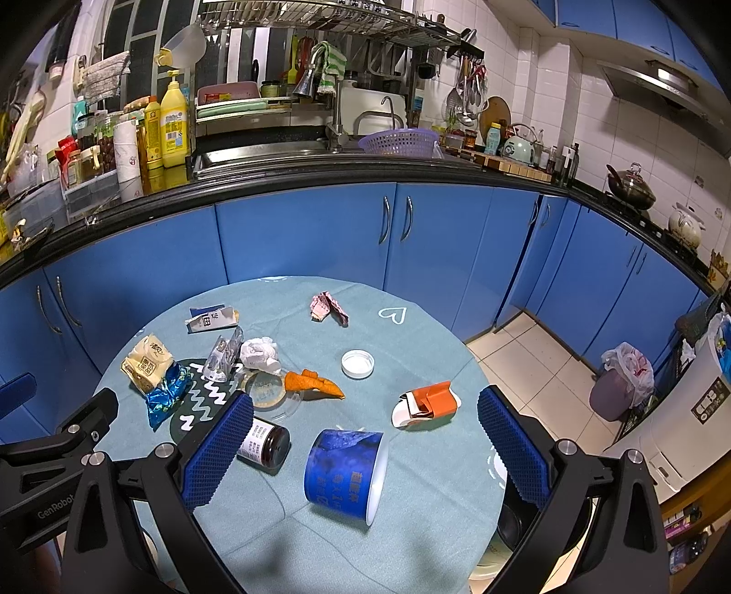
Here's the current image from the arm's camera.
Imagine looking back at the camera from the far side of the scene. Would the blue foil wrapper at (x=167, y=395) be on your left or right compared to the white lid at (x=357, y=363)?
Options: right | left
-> right
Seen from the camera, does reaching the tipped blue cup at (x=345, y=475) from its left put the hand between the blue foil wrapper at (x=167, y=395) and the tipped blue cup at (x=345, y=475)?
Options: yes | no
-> yes
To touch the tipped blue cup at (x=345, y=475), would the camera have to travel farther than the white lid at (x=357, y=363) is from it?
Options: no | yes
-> no
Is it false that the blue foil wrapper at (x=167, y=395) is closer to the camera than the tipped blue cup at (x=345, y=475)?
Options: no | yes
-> yes
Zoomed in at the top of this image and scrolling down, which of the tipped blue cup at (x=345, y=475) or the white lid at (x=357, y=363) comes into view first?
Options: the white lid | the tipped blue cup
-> the white lid
